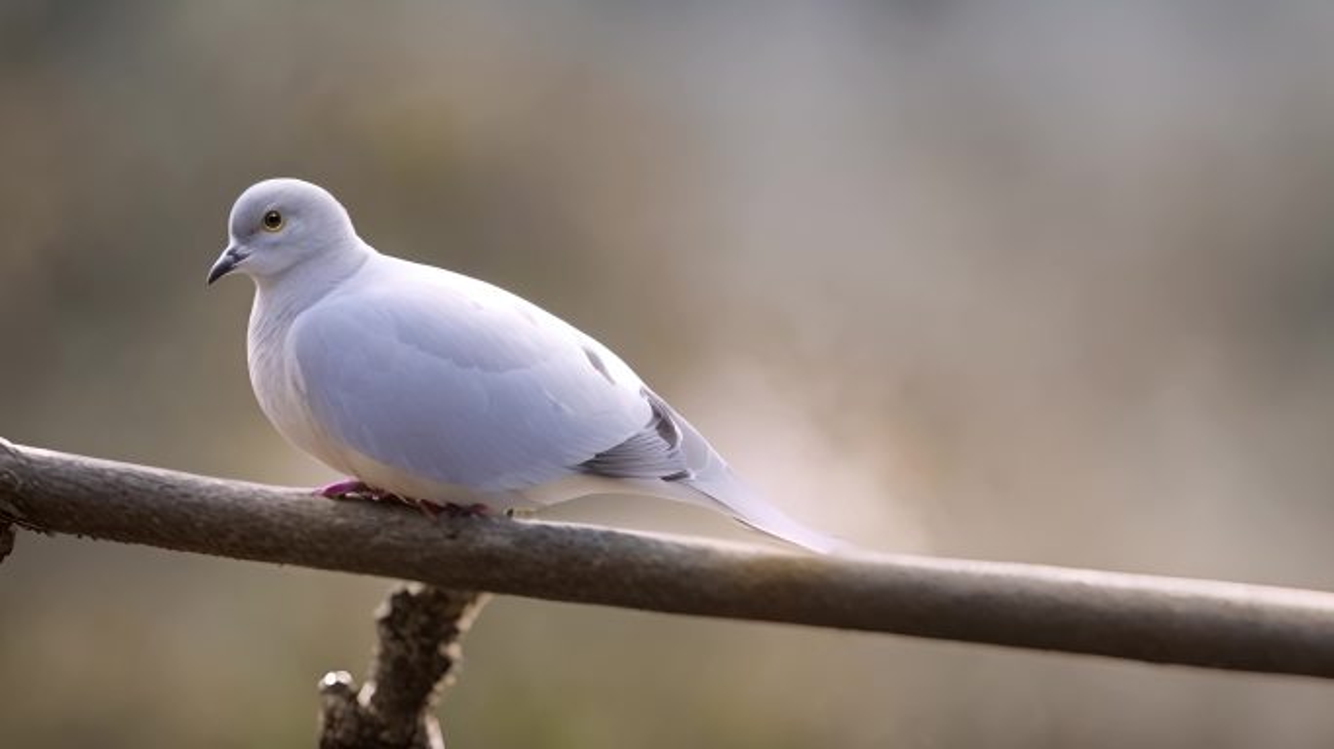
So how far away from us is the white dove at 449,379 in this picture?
Its depth is about 99.3cm.
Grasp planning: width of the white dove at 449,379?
I'd estimate 9.2cm.
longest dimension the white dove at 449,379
It's about 27.0cm long.
